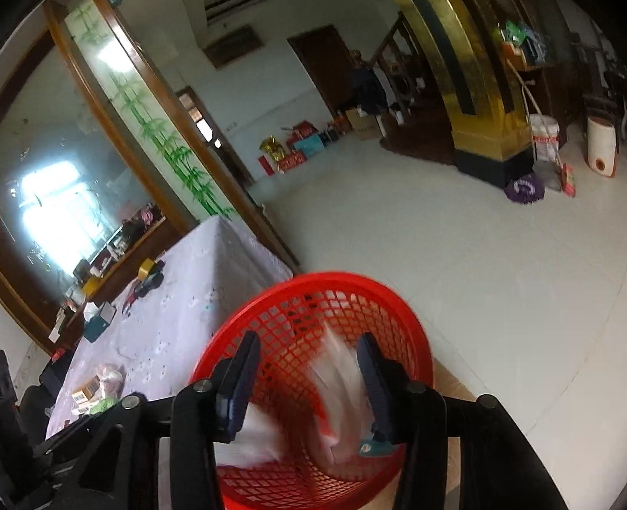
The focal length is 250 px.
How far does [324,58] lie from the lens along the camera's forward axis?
11.598 ft

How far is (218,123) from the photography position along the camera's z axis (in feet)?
11.922

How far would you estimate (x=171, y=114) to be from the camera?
2.478 feet

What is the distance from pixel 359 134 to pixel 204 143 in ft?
9.353

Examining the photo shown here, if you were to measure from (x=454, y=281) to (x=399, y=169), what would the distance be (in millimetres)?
1418

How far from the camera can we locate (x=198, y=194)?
105.7 cm

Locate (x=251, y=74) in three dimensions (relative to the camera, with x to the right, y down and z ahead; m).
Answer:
(-1.011, -3.087, 3.406)

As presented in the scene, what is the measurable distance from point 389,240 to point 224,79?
12.806 ft

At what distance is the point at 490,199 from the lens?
1.312m

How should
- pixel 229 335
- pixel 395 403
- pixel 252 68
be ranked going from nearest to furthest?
1. pixel 395 403
2. pixel 229 335
3. pixel 252 68

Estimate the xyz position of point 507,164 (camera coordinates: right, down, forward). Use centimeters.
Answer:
(124.1, -60.5, 119.4)

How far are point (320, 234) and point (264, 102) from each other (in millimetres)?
3130

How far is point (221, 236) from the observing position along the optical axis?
2.040 feet

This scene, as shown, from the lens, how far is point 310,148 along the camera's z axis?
3909 millimetres

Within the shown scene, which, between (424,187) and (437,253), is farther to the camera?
(424,187)

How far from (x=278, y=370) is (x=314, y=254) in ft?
5.056

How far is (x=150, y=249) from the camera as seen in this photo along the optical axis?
36.42 inches

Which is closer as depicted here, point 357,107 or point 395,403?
point 395,403

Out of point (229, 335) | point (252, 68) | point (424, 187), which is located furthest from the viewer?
point (252, 68)

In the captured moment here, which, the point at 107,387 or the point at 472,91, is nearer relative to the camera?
the point at 107,387

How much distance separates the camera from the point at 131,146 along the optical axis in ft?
2.546

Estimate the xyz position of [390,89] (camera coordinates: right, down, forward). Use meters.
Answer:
(0.877, -1.896, 2.345)

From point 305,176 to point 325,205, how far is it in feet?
3.749
